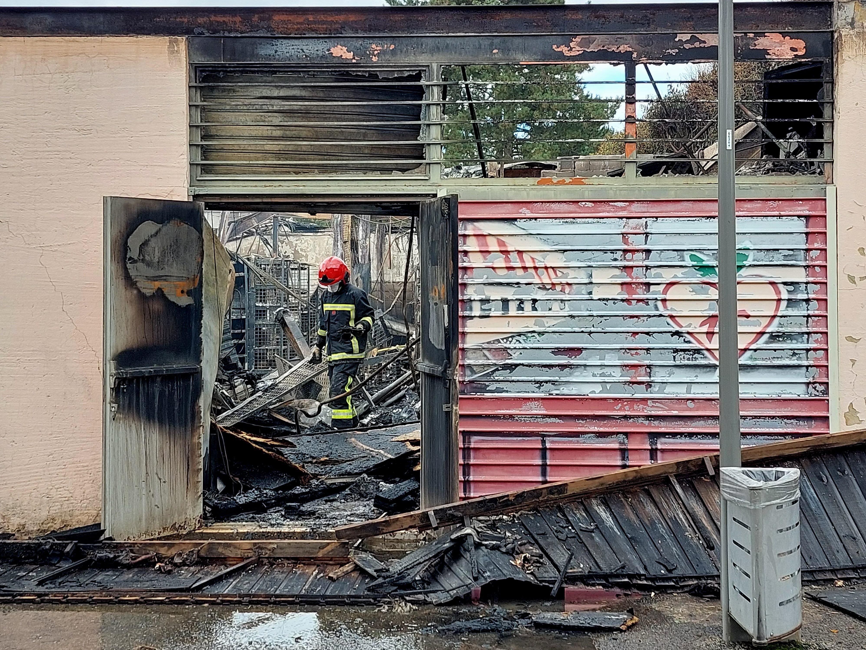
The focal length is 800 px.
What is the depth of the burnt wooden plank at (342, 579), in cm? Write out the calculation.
Endpoints: (318, 579), (367, 579)
Real size ~ 32.9 cm
Apparent size = 367 - 318 = 49 px
Distance = focal length * real size / apparent size = 800 * 32.9 / 49 = 537.1 cm
